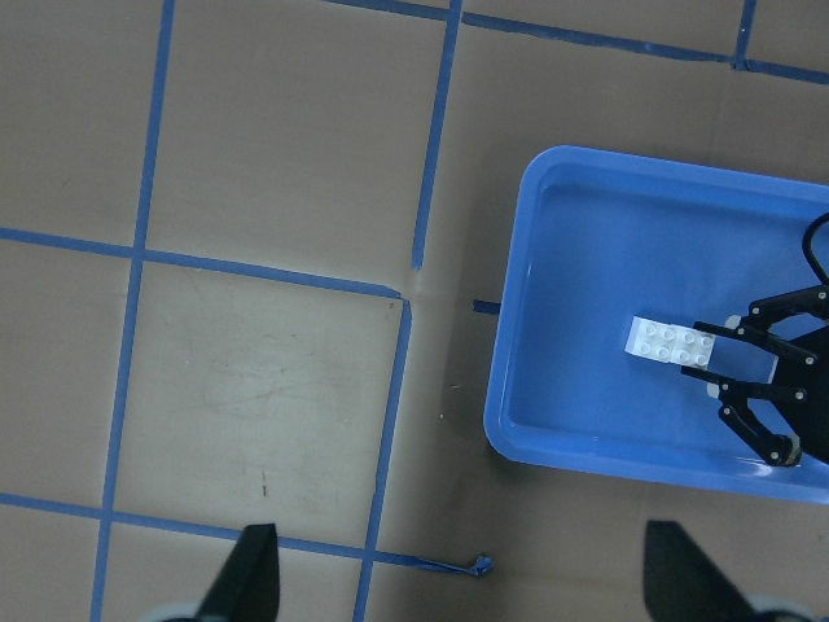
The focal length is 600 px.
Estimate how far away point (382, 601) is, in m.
0.548
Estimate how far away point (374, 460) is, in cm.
53.8
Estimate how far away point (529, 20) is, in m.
0.508
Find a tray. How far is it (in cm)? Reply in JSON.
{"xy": [623, 236], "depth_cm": 52.0}
